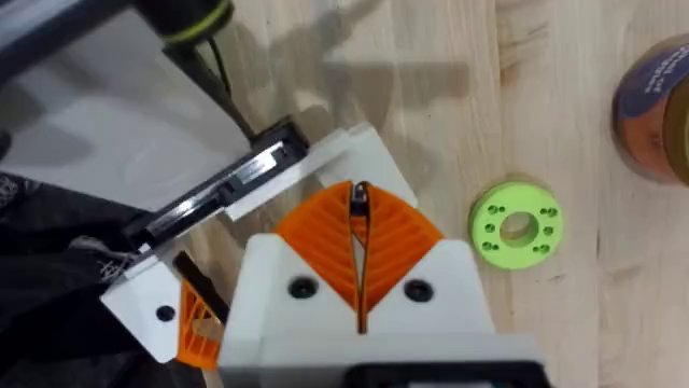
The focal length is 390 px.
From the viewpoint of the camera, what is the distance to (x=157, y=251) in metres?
0.212

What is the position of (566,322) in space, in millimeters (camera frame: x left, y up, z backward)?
(-236, -146, -426)

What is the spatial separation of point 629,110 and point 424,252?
295mm

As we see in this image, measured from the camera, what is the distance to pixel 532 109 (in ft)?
1.198

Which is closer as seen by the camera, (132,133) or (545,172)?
(132,133)

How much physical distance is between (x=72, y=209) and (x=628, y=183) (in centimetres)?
144.9

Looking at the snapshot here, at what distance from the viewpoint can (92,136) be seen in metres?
0.125

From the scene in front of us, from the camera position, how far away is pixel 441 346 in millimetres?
106

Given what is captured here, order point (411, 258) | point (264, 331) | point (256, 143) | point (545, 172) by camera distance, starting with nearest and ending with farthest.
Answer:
point (264, 331) → point (411, 258) → point (256, 143) → point (545, 172)

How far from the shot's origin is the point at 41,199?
1.246 m

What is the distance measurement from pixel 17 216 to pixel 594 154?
157.2cm

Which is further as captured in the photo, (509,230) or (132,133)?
(509,230)

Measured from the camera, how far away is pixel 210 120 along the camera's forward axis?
160mm

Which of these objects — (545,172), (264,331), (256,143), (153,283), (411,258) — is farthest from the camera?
(545,172)

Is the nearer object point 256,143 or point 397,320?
point 397,320

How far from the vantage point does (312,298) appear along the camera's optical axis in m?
0.132

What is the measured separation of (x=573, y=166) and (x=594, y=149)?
0.97 inches

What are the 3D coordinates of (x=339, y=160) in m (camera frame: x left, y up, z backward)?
(0.005, 0.015, -0.205)

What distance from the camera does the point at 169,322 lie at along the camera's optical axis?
8.58 inches

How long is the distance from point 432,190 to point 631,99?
185 mm

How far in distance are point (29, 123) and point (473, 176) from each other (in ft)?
1.131

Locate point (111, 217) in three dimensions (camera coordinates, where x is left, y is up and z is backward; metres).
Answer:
(0.763, -0.092, -1.263)

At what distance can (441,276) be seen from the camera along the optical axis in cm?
14.0
